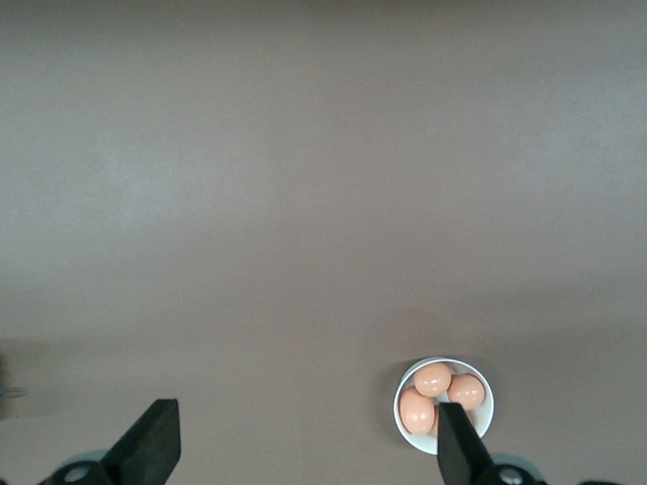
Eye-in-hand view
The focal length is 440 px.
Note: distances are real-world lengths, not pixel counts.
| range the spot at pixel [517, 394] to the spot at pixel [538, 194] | 0.26 m |
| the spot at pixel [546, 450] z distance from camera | 0.55 m |
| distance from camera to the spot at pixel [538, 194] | 0.53 m |
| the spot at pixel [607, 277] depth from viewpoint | 0.53 m |
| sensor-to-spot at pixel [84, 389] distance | 0.58 m |
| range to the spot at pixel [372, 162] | 0.54 m |
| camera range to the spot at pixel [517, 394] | 0.55 m |
